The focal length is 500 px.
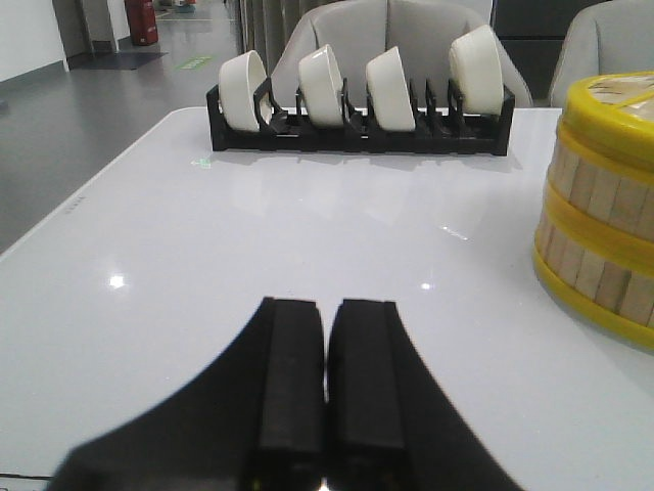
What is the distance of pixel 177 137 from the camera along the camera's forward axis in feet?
2.476

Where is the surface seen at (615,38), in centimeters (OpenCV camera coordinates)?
(55.2, -35.3, 96.8)

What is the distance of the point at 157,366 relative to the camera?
0.342 m

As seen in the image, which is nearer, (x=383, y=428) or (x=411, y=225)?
(x=383, y=428)

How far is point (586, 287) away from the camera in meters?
0.372

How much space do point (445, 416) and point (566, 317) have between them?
0.346m

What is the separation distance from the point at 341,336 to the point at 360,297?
310 millimetres

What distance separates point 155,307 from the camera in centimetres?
40.0

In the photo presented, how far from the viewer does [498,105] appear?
0.652 metres

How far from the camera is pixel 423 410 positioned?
80 millimetres

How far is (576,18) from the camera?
0.996 m

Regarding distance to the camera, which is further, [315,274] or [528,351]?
[315,274]

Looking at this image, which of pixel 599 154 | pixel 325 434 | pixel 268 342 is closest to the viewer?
pixel 325 434

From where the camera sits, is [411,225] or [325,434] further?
[411,225]

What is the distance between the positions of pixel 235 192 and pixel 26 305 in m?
0.246

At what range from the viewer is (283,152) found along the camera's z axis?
2.284 ft

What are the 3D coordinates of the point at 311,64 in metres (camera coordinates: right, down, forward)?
(-0.022, -0.213, 0.677)

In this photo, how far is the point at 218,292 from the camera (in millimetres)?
416

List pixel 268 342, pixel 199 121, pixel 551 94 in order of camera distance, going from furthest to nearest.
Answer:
pixel 551 94, pixel 199 121, pixel 268 342

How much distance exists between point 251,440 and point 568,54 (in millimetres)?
1059

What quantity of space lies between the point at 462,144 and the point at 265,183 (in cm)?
27.0

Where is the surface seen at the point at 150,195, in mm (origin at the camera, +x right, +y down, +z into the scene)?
(-204, -31, 580)

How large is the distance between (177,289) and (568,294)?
1.023 ft
